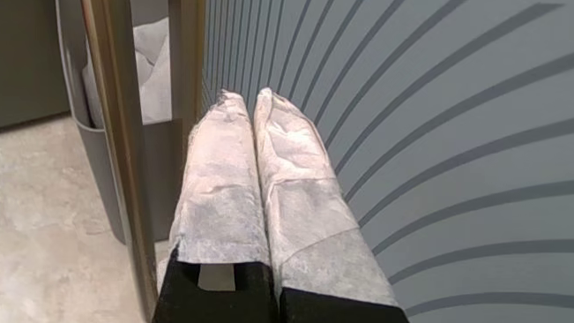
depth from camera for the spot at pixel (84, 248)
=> 805 millimetres
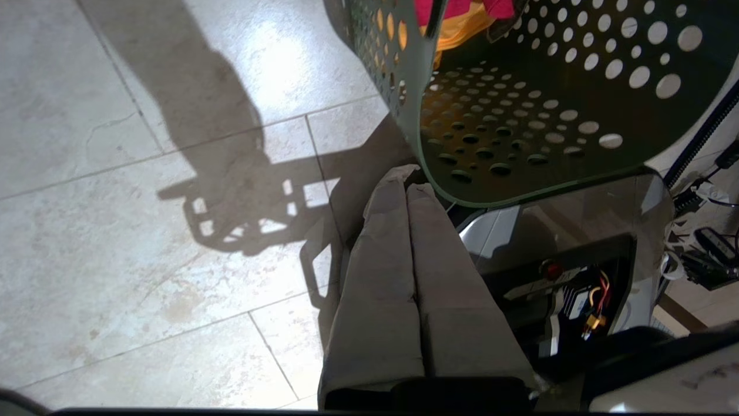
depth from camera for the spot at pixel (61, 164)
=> 532 millimetres
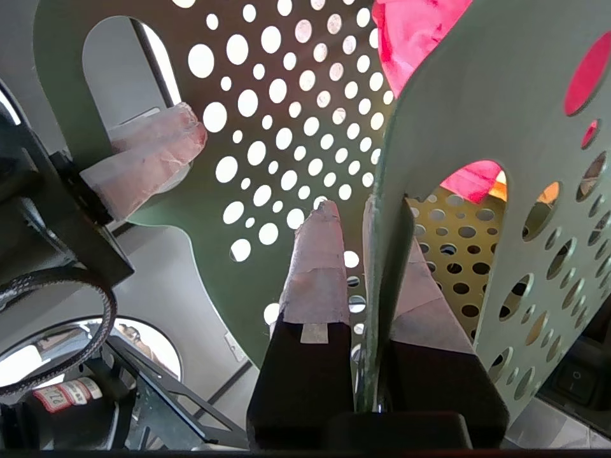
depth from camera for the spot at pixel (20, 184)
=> 202 millimetres
